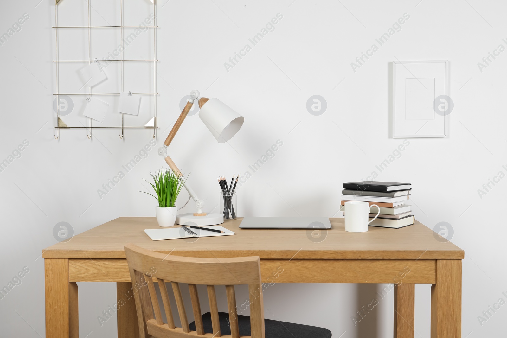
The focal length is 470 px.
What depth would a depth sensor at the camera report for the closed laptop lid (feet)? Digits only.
5.5
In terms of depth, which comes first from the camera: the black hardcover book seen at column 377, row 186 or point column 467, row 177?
black hardcover book seen at column 377, row 186
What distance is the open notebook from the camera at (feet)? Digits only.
5.0
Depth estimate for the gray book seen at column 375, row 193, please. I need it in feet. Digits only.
5.4
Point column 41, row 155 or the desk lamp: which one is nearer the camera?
desk lamp
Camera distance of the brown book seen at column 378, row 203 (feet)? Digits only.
5.3
